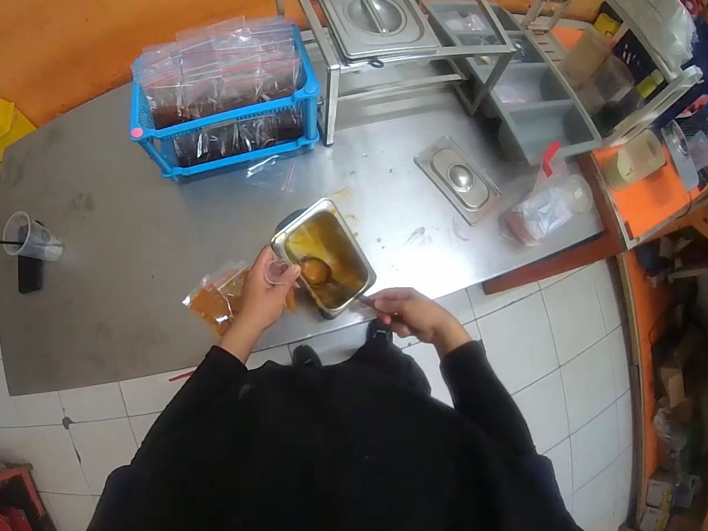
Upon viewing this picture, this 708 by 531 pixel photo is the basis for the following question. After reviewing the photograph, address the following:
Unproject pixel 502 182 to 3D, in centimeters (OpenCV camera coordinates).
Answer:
(33.0, -17.4, 70.2)

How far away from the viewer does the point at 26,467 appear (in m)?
0.950

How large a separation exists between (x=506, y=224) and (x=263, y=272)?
48.9cm

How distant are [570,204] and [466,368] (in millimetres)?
455

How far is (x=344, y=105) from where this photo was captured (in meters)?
0.765

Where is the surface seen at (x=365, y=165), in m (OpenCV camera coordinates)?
(0.026, -0.194, 0.669)

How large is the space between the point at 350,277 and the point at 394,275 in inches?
3.93

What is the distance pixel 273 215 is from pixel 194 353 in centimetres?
28.7

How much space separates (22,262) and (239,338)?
1.985 feet

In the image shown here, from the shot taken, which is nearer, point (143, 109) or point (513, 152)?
point (143, 109)

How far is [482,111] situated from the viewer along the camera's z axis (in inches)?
26.66

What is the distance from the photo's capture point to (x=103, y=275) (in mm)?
576

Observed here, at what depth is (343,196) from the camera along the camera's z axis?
654 millimetres

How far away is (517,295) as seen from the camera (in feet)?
4.871

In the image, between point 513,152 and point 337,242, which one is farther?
point 513,152

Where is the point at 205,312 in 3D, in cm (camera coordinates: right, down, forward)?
(-25.8, 8.6, 57.3)

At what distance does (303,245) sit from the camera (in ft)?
1.908

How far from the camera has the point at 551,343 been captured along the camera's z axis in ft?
4.807

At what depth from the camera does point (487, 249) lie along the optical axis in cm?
67.1

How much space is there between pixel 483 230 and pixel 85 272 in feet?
2.724
